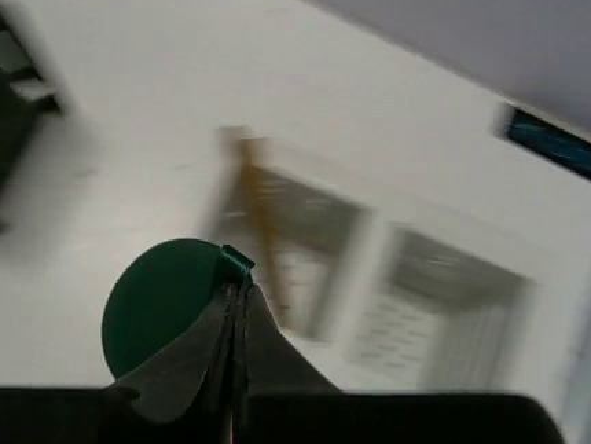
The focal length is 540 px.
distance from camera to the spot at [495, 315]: 30.1cm
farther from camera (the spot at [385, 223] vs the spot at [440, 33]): the spot at [440, 33]
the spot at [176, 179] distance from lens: 40.8cm
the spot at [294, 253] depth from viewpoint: 38.1cm
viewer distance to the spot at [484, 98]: 46.8cm
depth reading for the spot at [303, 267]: 38.2cm
